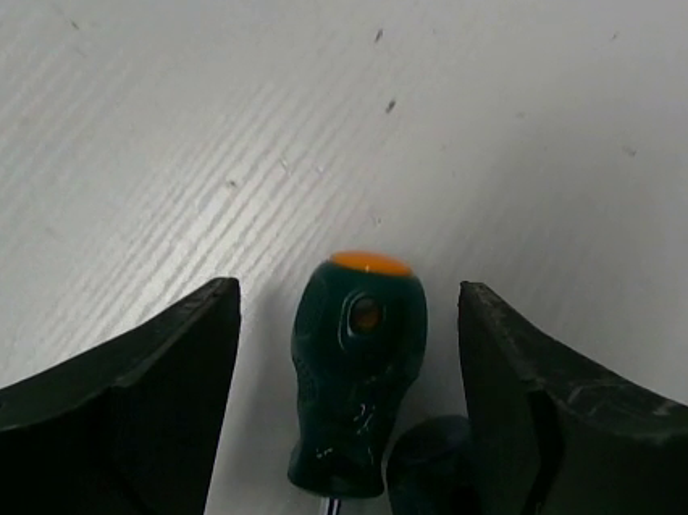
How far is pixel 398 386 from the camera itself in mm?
157

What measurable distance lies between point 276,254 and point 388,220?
3.3 centimetres

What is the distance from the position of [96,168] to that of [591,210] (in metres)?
0.145

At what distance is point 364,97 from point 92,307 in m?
0.098

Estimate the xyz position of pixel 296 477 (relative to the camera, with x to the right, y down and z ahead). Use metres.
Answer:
(-0.011, 0.054, 0.159)

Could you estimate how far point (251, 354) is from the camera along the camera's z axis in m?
0.181

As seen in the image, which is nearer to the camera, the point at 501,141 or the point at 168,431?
the point at 168,431

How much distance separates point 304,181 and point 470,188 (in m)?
0.049

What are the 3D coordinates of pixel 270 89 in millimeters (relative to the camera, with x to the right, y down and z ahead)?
(-21, -49, 185)

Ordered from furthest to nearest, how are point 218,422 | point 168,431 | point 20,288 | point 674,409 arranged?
point 20,288 > point 218,422 > point 168,431 > point 674,409

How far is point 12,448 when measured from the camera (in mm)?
60

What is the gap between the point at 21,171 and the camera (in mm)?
182

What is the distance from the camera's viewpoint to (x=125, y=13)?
18.5 centimetres

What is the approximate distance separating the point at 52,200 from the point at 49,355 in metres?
0.043

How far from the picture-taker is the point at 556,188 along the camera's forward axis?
18.5cm

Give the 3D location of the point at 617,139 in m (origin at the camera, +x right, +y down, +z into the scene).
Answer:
(0.083, -0.036, 0.186)

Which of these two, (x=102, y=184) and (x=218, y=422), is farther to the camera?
(x=102, y=184)

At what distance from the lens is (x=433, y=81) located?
0.610 ft

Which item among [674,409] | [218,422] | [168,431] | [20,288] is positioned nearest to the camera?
[674,409]

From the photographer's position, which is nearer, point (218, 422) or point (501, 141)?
point (218, 422)

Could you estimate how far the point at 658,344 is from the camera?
18.3 cm

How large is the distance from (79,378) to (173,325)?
0.97 inches

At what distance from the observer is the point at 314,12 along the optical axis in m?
0.186
